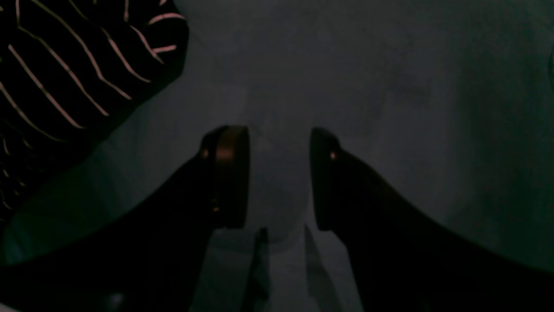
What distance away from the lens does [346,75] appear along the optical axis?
19.6 cm

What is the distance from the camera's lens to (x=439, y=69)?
0.181 m

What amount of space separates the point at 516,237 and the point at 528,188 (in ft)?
0.116

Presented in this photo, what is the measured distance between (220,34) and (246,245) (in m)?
0.194

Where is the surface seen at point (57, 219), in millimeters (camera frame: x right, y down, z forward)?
(-227, 65, 242)

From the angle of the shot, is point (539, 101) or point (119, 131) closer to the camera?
point (539, 101)

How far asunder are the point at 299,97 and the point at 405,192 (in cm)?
11.2

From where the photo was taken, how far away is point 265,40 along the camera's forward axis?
0.214 meters

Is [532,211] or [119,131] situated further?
[119,131]

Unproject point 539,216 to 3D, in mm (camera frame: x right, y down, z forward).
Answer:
(180, 41, 160)

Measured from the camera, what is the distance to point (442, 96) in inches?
7.06

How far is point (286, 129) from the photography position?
0.665ft

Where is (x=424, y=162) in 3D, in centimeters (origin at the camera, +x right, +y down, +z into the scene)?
(11.1, 0.4, 17.8)

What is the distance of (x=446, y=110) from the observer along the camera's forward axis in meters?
0.178

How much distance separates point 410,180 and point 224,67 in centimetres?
18.4

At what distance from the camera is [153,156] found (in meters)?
0.227

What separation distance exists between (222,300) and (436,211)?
0.185m

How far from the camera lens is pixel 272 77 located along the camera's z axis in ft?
0.687

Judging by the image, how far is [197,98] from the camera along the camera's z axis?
22.3cm

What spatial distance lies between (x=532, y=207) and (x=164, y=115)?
0.994ft
